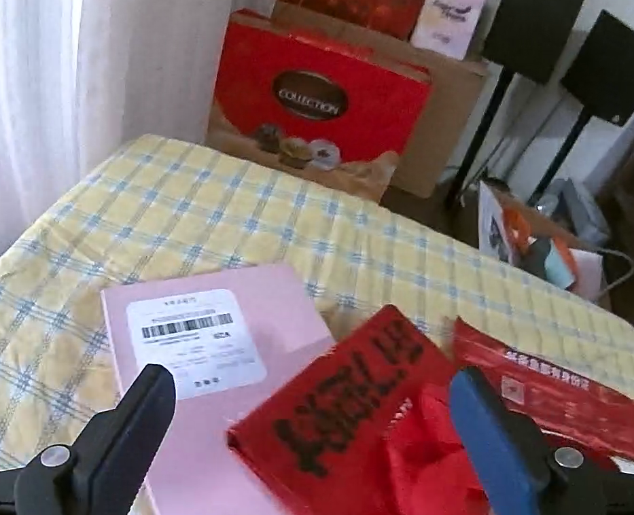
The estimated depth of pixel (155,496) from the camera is 0.14 m.
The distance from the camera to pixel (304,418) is 0.16 m.
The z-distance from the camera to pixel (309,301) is 0.24 m.
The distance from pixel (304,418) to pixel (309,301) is 0.09 m.
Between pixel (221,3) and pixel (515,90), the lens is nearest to pixel (221,3).
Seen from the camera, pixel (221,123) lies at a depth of 0.65 m.
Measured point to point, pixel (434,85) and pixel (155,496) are 0.67 m apart.
